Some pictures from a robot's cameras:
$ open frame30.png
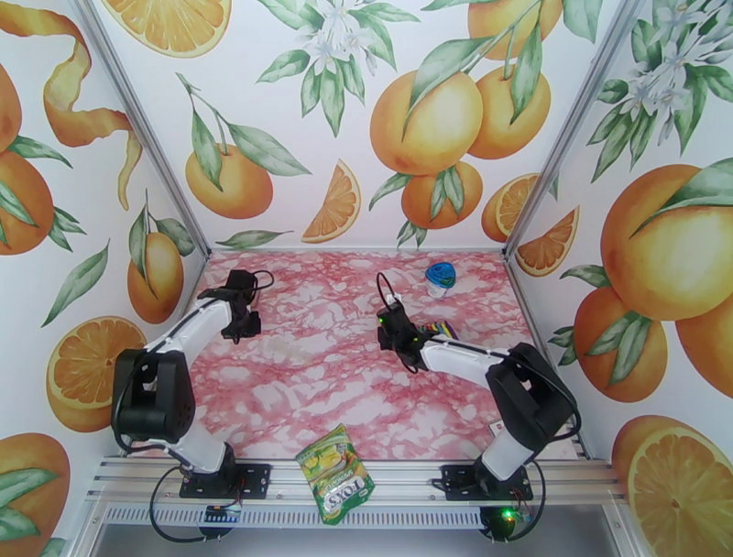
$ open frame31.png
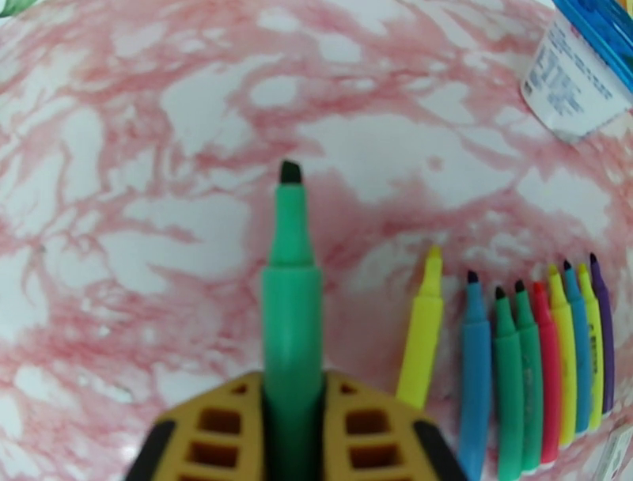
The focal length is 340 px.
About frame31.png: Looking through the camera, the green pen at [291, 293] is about 73 mm away.
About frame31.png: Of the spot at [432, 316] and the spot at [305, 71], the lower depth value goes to the spot at [432, 316].
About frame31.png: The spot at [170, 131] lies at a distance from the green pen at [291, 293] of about 150 mm.
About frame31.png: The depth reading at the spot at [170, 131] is 181 mm.
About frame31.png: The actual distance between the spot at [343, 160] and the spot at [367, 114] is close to 35 mm.
